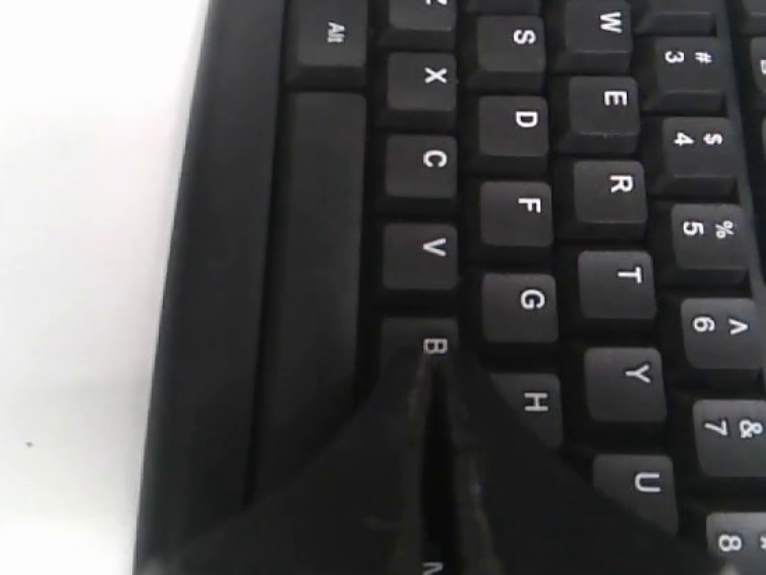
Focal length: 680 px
- Can you tell me how I should move the hand, sideways, vertically and forward or back, to get to the keyboard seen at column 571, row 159 in inches? Answer in JSON. Positive means right and up and forward.
- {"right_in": 1.1, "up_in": 1.6, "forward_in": 1.5}
